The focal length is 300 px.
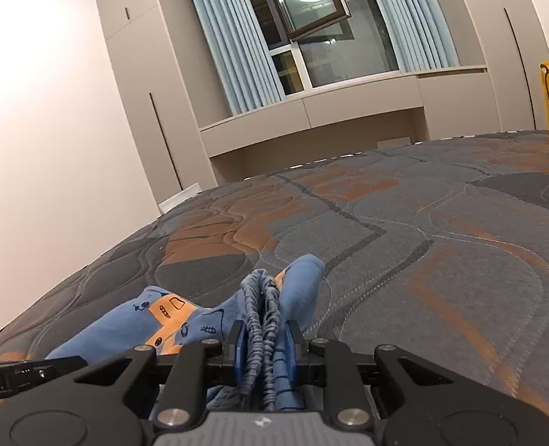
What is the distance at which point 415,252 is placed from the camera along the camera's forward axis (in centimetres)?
35.4

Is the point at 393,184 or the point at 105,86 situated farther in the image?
the point at 105,86

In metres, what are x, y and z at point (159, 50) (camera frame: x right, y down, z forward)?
(-0.775, -1.212, 1.763)

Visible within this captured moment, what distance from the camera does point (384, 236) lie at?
42.7 centimetres

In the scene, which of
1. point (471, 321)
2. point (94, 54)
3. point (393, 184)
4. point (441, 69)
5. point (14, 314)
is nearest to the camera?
point (471, 321)

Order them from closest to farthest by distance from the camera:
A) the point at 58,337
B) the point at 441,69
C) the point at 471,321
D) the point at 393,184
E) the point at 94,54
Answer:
the point at 471,321 → the point at 58,337 → the point at 393,184 → the point at 441,69 → the point at 94,54

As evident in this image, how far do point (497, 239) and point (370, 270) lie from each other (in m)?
0.181

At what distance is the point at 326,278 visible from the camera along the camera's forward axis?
14.16 inches

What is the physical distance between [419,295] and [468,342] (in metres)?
0.084

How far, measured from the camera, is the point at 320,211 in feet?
2.055

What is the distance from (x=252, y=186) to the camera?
116.0 centimetres

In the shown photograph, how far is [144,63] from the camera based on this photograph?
5.968 feet

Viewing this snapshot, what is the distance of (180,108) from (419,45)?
5.630 ft

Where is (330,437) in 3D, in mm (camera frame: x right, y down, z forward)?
(11, 40, 46)

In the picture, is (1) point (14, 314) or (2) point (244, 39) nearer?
(1) point (14, 314)

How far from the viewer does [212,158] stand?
6.559 ft

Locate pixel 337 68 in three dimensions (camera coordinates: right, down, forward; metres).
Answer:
(0.513, -1.261, 2.228)

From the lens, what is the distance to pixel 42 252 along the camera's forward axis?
1305 millimetres

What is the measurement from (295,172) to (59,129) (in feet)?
4.803

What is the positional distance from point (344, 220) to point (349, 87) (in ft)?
4.414

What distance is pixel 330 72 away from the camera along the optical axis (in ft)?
7.372

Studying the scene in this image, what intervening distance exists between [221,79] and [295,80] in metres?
0.590

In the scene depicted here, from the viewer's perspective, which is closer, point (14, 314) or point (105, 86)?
point (14, 314)
